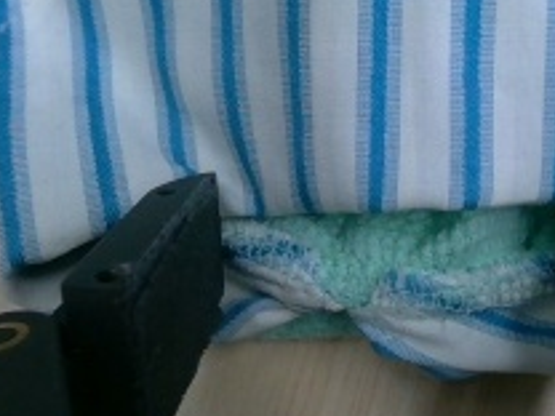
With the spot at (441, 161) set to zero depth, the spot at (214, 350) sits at 3 cm.
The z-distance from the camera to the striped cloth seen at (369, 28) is 8 cm.
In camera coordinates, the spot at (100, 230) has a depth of 9 cm.
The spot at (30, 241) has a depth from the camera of 9 cm.
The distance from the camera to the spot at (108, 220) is 9 cm.
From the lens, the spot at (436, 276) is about 9 cm away.
